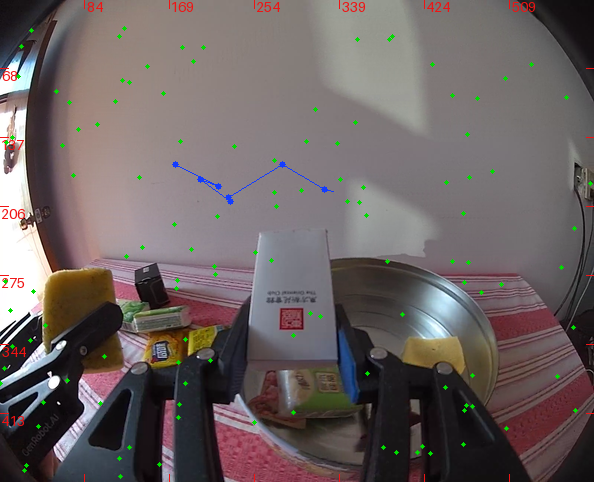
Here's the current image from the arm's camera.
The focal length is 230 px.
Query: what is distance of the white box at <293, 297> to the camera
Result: approx. 0.106 m
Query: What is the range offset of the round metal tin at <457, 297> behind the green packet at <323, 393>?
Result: approx. 0.069 m
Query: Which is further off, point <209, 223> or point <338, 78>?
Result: point <209, 223>
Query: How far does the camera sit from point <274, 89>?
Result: approx. 0.293 m
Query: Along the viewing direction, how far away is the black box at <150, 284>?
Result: approx. 0.309 m
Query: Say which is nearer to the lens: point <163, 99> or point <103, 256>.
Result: point <163, 99>
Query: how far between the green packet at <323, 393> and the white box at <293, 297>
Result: approx. 0.103 m
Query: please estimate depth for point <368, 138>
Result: approx. 0.302 m
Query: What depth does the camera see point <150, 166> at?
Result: approx. 0.394 m
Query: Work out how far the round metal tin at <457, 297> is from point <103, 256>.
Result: approx. 0.885 m
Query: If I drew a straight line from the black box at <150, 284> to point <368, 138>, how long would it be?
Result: approx. 0.407 m
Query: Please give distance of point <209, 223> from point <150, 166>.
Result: approx. 0.191 m
